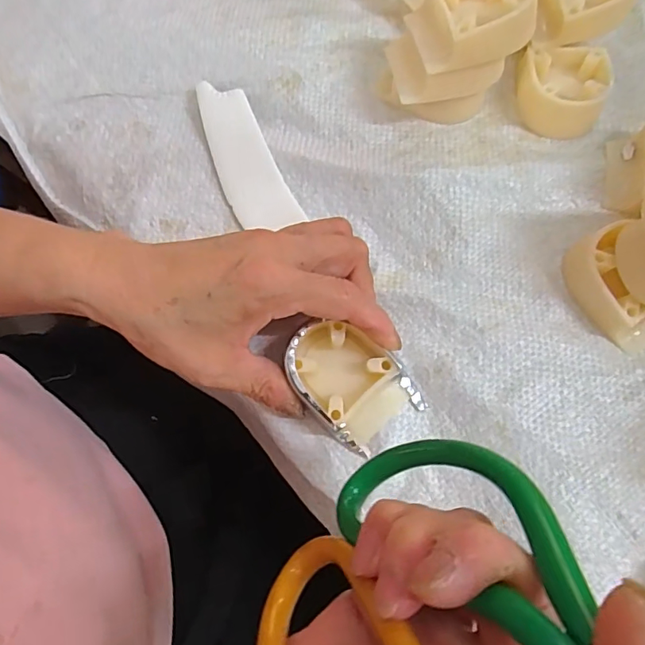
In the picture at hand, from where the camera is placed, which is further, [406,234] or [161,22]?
[161,22]

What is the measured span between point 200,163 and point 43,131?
103 mm

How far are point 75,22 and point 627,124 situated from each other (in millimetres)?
343

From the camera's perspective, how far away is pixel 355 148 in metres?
0.292

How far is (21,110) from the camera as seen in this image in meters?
0.311

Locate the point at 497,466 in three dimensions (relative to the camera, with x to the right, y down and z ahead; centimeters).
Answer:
(5.7, 4.7, 16.2)

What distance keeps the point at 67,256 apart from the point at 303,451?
0.467 feet

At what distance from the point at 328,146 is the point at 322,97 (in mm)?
35

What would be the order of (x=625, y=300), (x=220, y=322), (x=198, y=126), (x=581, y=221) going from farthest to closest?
1. (x=198, y=126)
2. (x=581, y=221)
3. (x=625, y=300)
4. (x=220, y=322)

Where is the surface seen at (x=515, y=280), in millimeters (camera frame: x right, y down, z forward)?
(103, -22, 264)

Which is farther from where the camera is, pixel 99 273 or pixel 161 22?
pixel 161 22

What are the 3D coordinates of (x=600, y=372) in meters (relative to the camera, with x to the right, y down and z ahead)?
(0.138, 0.025, 0.246)

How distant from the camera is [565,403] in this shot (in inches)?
9.42

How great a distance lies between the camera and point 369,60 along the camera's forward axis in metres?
0.309

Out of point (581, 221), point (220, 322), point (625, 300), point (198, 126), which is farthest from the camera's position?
point (198, 126)

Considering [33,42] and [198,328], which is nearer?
[198,328]

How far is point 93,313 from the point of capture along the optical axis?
0.219 m

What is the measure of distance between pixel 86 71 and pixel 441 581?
0.335 meters

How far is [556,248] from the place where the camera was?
26.9 centimetres

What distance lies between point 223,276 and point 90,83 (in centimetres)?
19.2

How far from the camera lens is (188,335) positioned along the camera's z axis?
212 mm

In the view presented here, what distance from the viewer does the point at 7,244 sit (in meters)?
0.218

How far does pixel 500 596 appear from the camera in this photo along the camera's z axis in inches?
5.06
